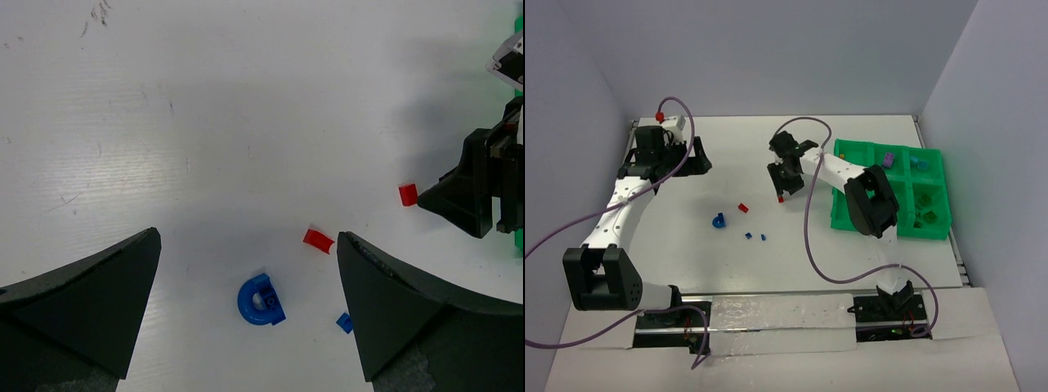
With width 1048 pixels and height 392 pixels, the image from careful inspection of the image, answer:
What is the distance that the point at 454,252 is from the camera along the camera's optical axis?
1.336 ft

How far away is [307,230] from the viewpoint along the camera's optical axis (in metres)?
0.351

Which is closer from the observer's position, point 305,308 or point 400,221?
point 305,308

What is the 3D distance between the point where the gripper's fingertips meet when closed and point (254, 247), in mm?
189

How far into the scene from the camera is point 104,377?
0.328 ft

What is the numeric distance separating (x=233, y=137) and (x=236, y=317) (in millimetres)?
185

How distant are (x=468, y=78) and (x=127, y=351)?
48.5cm

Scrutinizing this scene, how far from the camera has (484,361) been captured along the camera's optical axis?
5.6 centimetres

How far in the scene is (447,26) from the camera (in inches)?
15.84

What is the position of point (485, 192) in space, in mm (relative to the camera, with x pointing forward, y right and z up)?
(268, 191, 5)

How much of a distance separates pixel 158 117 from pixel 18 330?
27.0 cm

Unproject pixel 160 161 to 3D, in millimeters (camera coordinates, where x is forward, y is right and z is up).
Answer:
(309, -97, 36)

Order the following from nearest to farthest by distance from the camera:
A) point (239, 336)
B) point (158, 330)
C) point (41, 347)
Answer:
point (41, 347)
point (158, 330)
point (239, 336)

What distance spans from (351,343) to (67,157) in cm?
35.5

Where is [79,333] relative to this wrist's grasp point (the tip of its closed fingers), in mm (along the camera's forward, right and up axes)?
(-64, -43, -19)

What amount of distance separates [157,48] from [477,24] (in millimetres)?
409

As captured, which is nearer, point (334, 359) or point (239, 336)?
point (239, 336)

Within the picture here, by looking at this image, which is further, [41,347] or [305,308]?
[305,308]

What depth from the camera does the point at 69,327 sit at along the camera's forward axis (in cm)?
8.1

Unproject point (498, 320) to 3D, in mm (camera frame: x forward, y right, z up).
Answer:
(50, 37, -19)

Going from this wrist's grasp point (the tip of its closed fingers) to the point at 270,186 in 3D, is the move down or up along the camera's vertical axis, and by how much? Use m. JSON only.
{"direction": "up", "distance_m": 0.030}

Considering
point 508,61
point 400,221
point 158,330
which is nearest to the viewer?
point 508,61

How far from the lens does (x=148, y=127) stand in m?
0.306

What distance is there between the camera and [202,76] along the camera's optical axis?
0.320 meters

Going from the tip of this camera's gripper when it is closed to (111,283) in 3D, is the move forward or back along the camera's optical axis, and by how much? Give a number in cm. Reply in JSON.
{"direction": "back", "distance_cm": 4.7}

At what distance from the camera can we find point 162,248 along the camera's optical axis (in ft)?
1.016

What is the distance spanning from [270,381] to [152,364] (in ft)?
0.409
